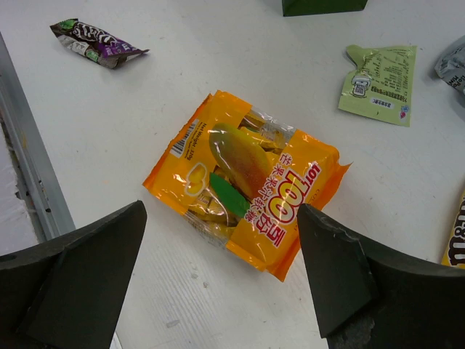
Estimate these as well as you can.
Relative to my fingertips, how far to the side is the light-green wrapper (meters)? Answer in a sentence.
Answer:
It comes to 0.179 meters to the right.
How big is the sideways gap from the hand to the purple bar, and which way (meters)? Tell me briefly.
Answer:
Should be 0.181 meters to the left.
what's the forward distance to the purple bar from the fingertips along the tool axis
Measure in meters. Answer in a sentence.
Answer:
It's 0.299 meters.
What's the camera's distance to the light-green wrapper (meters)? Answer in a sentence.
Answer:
It's 0.338 meters away.
